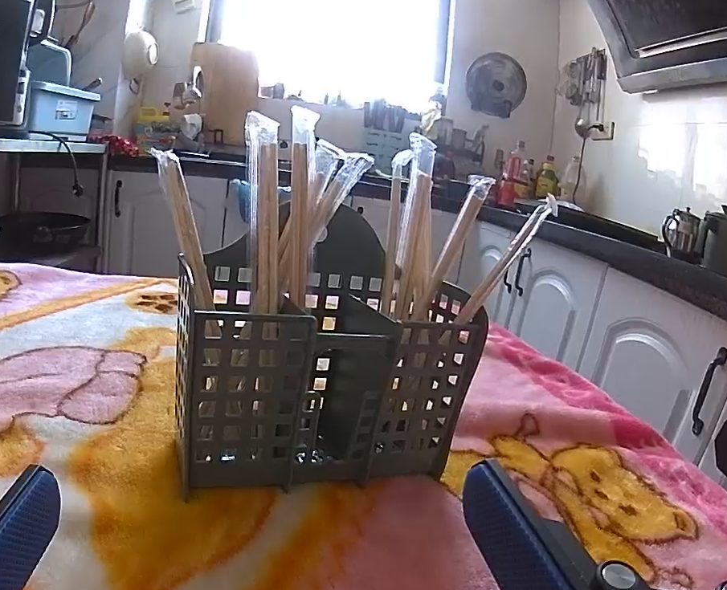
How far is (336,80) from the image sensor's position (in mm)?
2137

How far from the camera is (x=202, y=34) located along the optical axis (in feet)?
6.410

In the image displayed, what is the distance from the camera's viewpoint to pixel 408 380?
285 mm

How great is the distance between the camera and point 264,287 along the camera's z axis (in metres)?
0.281

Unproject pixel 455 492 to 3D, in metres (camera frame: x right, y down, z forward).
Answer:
(0.064, 0.125, 0.301)

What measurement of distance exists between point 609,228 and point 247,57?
5.322 ft

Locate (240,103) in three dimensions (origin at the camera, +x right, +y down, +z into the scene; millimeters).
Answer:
(-498, -841, 1999)

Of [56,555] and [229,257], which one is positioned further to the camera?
[229,257]

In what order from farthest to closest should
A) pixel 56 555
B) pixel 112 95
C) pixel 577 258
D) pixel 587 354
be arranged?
pixel 112 95
pixel 577 258
pixel 587 354
pixel 56 555

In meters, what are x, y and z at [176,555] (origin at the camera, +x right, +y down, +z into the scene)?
(-0.083, 0.123, 0.196)

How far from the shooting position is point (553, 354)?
1058 millimetres

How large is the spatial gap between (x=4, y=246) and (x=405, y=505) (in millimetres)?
1400

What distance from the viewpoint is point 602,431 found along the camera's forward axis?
0.421m

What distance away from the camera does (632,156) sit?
5.186ft

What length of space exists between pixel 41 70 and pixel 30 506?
1719 mm

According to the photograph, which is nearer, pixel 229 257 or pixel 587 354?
pixel 229 257

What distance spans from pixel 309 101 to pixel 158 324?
1834 mm

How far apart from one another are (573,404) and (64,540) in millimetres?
478

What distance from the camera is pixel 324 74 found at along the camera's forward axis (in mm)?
2124

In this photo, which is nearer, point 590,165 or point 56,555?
point 56,555

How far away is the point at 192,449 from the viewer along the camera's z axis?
0.239m

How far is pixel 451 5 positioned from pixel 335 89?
71.8cm

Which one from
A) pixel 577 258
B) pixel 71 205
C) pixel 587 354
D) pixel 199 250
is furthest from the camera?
pixel 71 205
